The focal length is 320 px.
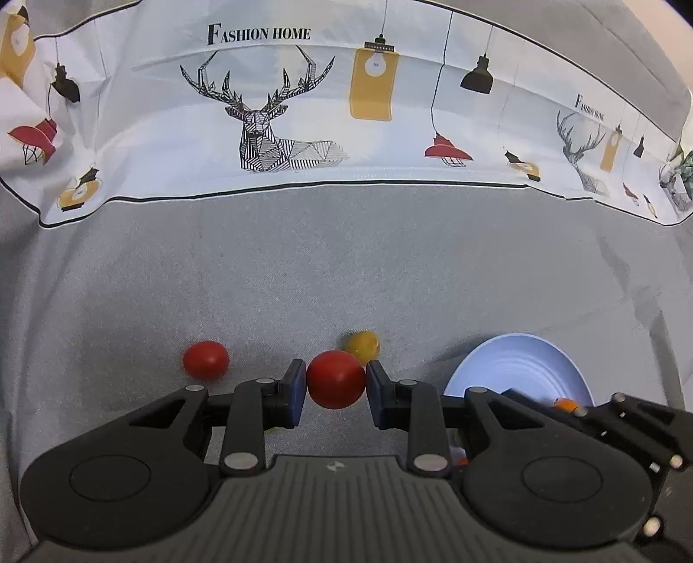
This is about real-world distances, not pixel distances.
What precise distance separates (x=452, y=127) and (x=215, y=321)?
0.43m

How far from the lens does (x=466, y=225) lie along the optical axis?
348 millimetres

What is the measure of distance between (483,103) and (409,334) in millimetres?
407

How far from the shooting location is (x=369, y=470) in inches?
2.31

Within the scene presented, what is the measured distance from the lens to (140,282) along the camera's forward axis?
0.798 feet

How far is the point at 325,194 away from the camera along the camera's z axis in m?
0.33

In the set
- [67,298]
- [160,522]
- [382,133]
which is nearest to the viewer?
[160,522]

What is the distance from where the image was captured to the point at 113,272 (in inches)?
9.44

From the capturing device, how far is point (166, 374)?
0.710 ft

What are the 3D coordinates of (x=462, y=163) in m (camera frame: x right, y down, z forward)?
(0.174, -0.179, 0.405)

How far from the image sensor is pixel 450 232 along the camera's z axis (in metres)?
0.34

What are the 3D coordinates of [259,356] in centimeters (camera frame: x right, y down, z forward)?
(-6.1, 5.1, 24.2)

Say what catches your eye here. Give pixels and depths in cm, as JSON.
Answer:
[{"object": "red tomato", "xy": [335, 379], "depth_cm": 13.8}, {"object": "plate", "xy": [520, 367], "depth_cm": 26.7}, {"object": "yellow fruit", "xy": [362, 345], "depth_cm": 24.3}]

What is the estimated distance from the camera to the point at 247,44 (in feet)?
0.98

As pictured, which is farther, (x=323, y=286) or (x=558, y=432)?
(x=323, y=286)

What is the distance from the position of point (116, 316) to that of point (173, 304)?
55 millimetres

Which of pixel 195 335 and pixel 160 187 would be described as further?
pixel 160 187

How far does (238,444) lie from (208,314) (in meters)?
0.20
